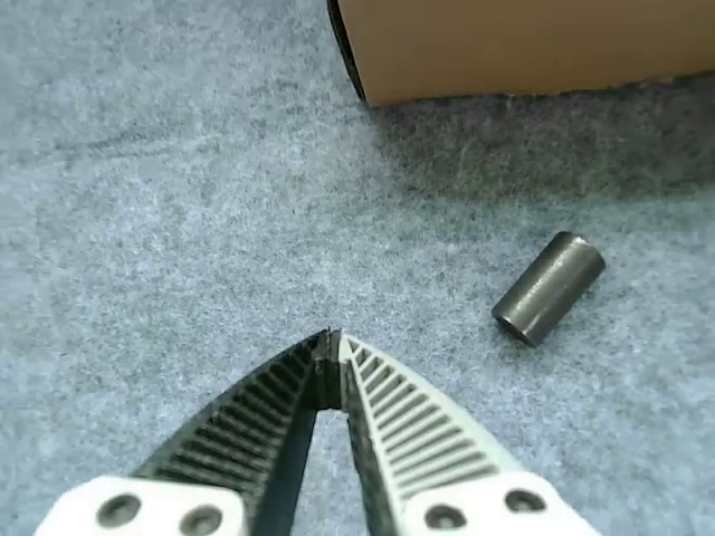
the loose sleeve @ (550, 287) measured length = 0.035 metres
